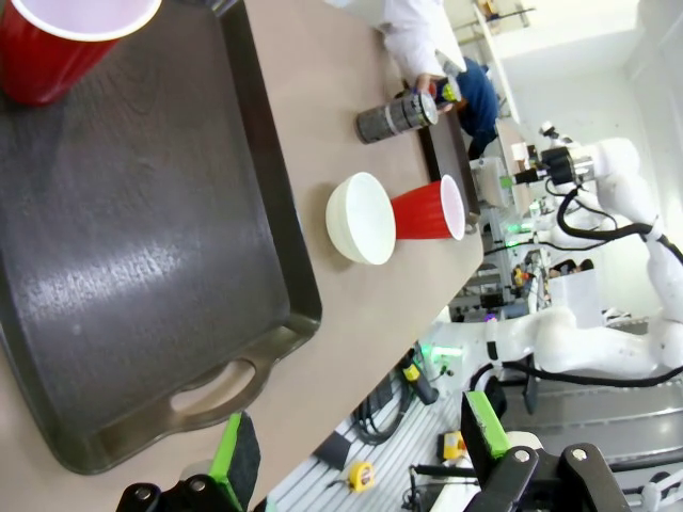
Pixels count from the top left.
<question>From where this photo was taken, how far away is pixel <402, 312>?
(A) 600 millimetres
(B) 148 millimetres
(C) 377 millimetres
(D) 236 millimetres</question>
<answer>(A) 600 millimetres</answer>
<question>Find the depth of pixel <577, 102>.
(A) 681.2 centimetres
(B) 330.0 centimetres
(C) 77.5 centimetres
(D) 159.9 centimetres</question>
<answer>(B) 330.0 centimetres</answer>
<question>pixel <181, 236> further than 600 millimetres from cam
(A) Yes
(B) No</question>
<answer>(B) No</answer>
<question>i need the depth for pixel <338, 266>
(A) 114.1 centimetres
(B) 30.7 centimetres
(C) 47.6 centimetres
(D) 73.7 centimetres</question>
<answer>(C) 47.6 centimetres</answer>
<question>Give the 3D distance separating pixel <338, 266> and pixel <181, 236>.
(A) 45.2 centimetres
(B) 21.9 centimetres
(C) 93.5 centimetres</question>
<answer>(B) 21.9 centimetres</answer>
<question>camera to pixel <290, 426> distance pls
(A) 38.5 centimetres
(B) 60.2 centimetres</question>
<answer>(A) 38.5 centimetres</answer>
